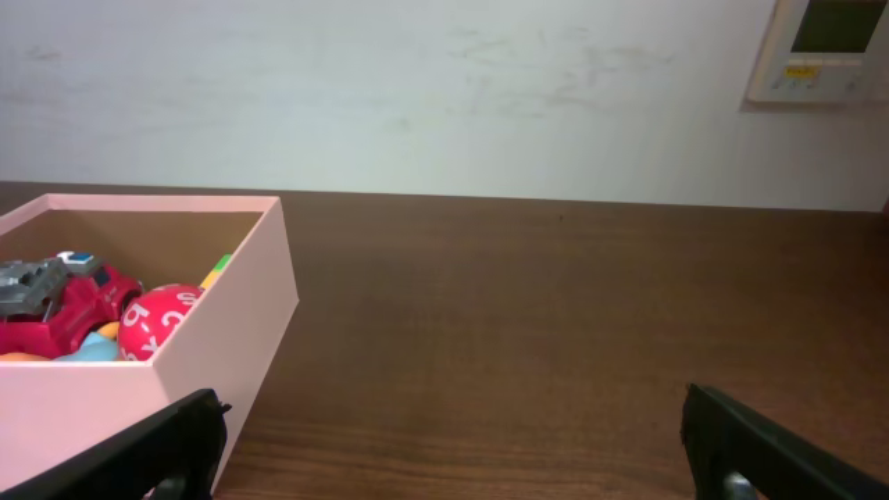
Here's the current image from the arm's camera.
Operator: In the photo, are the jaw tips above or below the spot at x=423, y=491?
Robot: above
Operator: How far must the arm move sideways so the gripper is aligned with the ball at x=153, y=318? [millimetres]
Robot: left by 161
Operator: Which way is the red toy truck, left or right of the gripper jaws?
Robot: left
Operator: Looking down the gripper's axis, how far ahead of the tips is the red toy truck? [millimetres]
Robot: 188
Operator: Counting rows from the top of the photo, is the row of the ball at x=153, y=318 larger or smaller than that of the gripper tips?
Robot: smaller
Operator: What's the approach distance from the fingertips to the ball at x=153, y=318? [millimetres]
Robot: 138
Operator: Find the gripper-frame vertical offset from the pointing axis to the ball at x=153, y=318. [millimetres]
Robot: down by 68
